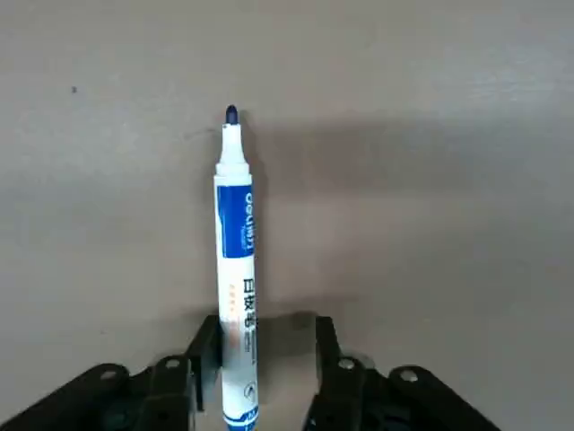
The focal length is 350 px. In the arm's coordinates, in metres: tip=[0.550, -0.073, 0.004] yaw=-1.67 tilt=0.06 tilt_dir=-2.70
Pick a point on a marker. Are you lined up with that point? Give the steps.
Marker: at (231, 180)
Going straight down, the gripper lands at: (270, 326)
Error right in the picture ≈ -0.012 m
Error up in the picture ≈ 0.069 m
Picture right, in the arm's axes = (cos(yaw), sin(yaw)) = (cos(-1.67), sin(-1.67)) = (-0.099, -0.995)
Picture up, in the arm's axes = (-sin(yaw), cos(yaw)) = (0.995, -0.099)
Move = error right × picture right + error up × picture up = -0.012 × (-0.099, -0.995) + 0.069 × (0.995, -0.099) = (0.070, 0.005) m
New position = tip + move = (0.550, -0.073) + (0.070, 0.005) = (0.620, -0.068) m
Distance to move = √(0.070² + 0.005²) = 0.070 m
Lined up (within 0.02 m)? 0.070 ≥ 0.02, so no
